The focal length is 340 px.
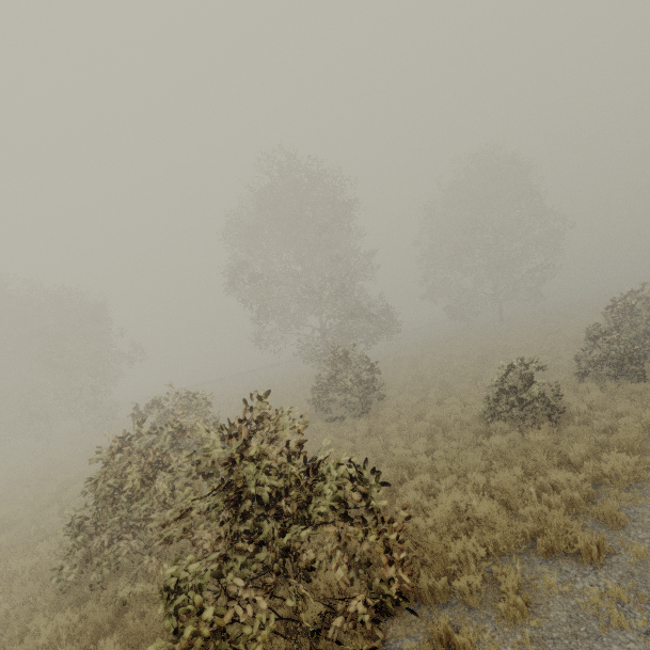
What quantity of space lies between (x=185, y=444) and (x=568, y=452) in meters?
11.9

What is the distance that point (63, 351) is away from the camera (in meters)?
25.3

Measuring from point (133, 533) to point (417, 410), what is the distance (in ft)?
34.5

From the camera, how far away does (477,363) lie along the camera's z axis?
21.0m

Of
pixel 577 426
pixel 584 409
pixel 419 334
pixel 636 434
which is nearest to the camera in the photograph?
pixel 636 434

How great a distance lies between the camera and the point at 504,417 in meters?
11.1

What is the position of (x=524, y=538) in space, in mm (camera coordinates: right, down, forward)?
(3340, 3574, 5820)

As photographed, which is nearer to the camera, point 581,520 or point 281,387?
point 581,520

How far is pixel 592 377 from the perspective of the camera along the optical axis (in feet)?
42.1

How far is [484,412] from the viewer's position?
451 inches

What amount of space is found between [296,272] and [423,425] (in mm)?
20467

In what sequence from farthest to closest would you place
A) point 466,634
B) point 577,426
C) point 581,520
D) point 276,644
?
point 577,426
point 581,520
point 276,644
point 466,634

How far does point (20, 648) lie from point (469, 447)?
10.7 metres

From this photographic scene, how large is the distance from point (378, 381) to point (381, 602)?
445 inches

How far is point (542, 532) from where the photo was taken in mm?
6220

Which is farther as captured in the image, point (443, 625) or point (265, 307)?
point (265, 307)

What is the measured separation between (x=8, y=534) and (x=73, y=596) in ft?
19.5

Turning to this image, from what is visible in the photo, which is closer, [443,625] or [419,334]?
[443,625]
